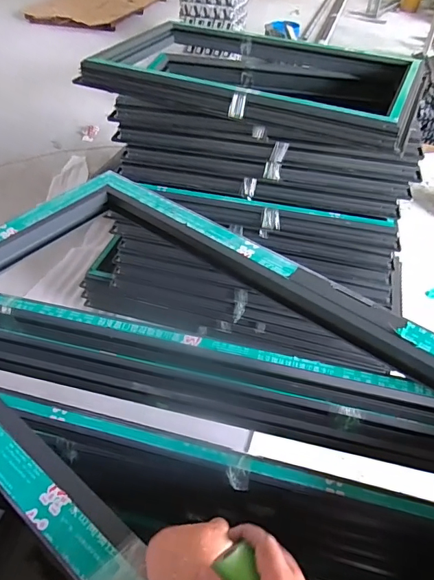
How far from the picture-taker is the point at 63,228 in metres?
0.936

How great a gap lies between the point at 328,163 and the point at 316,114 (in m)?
0.160

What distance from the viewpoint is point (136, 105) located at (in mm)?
1240

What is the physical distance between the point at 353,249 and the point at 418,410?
0.726 meters

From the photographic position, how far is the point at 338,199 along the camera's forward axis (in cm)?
129.4

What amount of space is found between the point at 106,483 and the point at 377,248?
1.018 meters

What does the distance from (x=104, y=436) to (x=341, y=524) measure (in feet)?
2.959

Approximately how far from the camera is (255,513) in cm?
86.3

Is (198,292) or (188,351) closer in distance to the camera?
(188,351)

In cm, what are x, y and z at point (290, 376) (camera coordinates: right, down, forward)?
(12.9, 15.3, 73.9)

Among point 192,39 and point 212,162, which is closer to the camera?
point 212,162

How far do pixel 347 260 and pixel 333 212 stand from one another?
162 mm

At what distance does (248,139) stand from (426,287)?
1.522 meters

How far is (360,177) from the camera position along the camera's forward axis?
122.9 centimetres

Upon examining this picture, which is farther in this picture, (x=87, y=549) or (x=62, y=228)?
(x=62, y=228)

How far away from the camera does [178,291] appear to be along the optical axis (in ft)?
5.446

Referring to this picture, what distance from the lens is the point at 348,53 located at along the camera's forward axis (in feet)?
4.635

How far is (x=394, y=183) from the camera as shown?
1.228 metres

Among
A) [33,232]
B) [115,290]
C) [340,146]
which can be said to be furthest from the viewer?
[115,290]

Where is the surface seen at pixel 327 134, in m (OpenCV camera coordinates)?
(0.296, -0.414, 1.110)

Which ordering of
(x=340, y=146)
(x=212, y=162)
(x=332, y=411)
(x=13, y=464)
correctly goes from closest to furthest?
(x=13, y=464), (x=332, y=411), (x=340, y=146), (x=212, y=162)

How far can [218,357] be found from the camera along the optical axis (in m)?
0.745

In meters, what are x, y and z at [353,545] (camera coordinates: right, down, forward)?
(0.416, 0.781, 1.276)
